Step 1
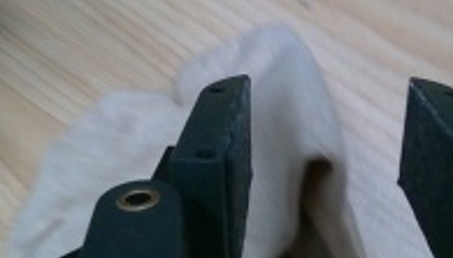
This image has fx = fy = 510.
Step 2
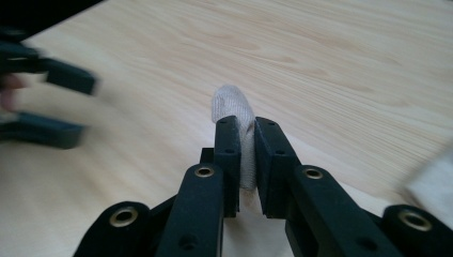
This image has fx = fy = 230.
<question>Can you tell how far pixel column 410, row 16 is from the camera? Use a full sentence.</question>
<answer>The distance from the camera to pixel column 410, row 16 comes out to 11in.</answer>
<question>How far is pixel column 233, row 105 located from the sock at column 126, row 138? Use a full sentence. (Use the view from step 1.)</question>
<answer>The 3D distance between pixel column 233, row 105 and the sock at column 126, row 138 comes to 3in.</answer>
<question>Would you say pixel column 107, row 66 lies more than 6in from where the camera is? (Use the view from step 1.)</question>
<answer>yep</answer>
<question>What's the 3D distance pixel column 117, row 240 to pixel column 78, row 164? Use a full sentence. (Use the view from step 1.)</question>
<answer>Measured point to point, pixel column 117, row 240 and pixel column 78, row 164 are 4in apart.</answer>
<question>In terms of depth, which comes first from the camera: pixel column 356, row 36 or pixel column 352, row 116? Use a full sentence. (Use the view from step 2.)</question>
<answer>Between pixel column 356, row 36 and pixel column 352, row 116, the one that comes first in depth is pixel column 352, row 116.</answer>
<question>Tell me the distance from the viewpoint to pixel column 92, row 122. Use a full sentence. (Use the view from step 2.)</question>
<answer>The range from the camera to pixel column 92, row 122 is 9in.</answer>
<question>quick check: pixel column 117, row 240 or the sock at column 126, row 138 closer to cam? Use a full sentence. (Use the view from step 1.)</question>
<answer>Between pixel column 117, row 240 and the sock at column 126, row 138, the one closer to the camera is pixel column 117, row 240.</answer>
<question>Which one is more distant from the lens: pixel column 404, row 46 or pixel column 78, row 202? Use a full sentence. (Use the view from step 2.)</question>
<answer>Of pixel column 404, row 46 and pixel column 78, row 202, the one farther from the camera is pixel column 404, row 46.</answer>
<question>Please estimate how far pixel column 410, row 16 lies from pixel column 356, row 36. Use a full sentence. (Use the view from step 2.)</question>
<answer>In the real scene, pixel column 410, row 16 and pixel column 356, row 36 are separated by 3in, point to point.</answer>
